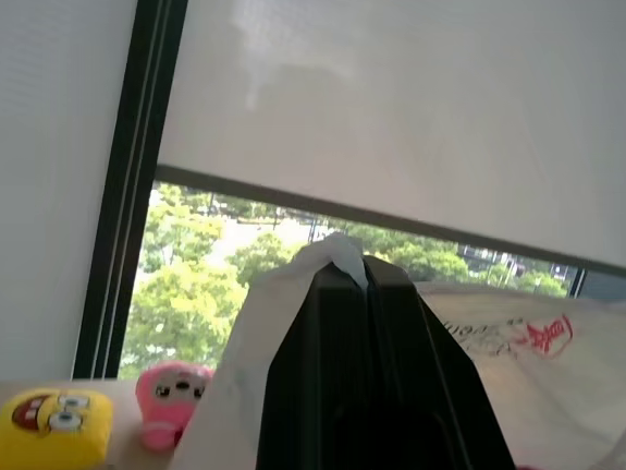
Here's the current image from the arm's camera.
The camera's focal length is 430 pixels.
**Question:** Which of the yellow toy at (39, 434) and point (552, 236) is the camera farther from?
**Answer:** Point (552, 236)

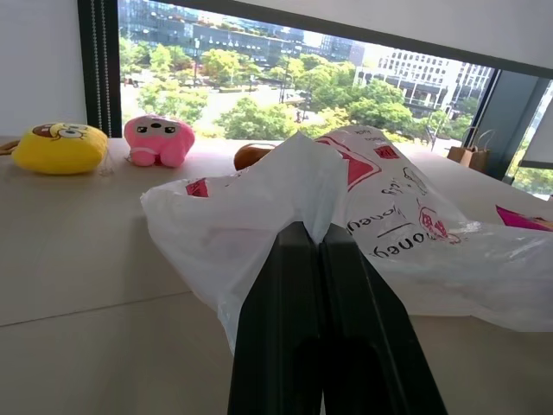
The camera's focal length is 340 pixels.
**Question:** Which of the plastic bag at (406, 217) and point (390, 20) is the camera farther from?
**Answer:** Point (390, 20)

